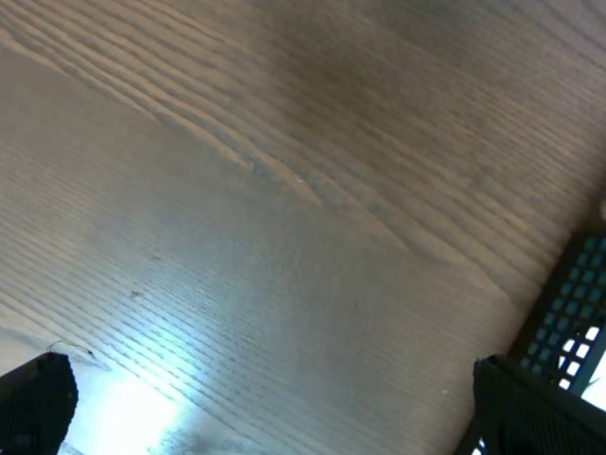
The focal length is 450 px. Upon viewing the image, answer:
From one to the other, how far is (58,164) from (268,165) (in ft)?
0.513

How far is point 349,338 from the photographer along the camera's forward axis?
0.341 m

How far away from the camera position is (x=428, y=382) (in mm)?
348

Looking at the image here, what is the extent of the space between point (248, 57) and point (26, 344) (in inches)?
10.66

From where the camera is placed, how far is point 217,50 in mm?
326

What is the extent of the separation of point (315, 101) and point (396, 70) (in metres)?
0.066

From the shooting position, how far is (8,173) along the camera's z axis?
1.025 ft

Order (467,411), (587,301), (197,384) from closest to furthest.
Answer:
(587,301)
(197,384)
(467,411)

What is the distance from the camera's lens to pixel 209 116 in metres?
0.327

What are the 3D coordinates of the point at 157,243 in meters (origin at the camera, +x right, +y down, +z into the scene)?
(-0.109, 0.012, 0.325)

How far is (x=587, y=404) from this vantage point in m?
0.074

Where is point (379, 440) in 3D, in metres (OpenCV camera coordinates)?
(0.057, 0.162, 0.345)

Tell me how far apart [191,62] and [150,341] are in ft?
0.690

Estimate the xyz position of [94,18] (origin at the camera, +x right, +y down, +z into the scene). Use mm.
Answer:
(-156, -156, 316)

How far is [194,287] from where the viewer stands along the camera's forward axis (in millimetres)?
328

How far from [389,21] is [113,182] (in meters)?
0.240

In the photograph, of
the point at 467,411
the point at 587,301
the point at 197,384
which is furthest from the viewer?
the point at 467,411

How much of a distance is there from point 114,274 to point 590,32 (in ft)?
1.329

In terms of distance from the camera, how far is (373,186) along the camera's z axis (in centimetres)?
34.0

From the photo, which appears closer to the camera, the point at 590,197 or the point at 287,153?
the point at 287,153

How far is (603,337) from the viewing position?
27.6cm

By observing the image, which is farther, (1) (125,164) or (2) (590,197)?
(2) (590,197)

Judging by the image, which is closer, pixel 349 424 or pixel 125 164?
pixel 125 164
